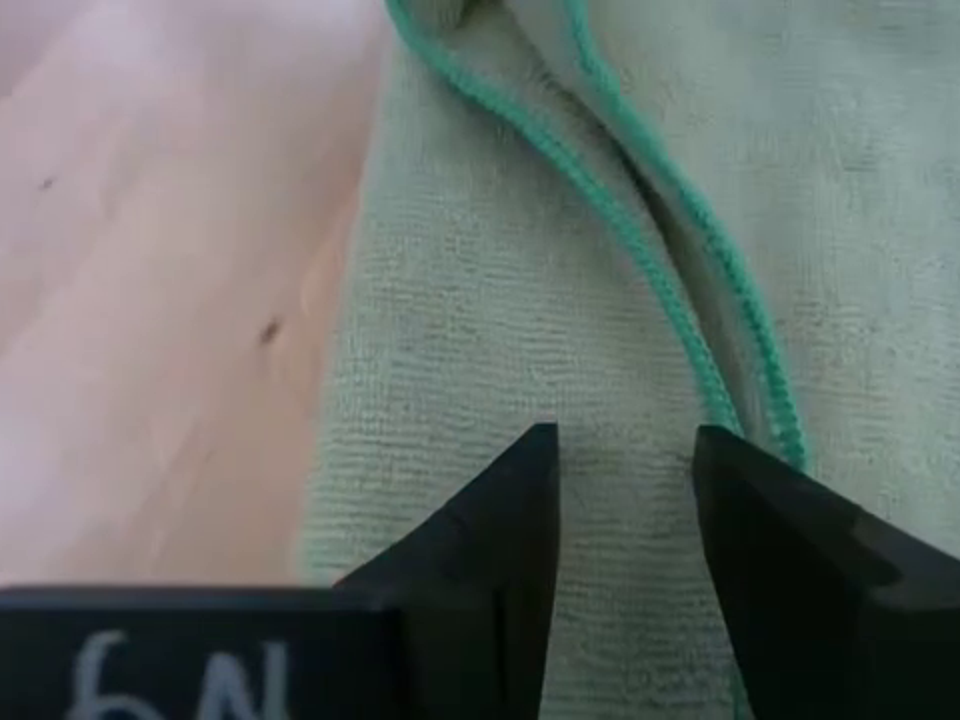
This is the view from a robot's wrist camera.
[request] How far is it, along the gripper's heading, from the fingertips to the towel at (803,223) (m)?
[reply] Close to 0.040 m.
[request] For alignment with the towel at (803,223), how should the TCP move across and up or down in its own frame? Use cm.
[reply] It's 4.2 cm right and 3.5 cm up.
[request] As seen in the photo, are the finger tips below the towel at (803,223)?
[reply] Yes.
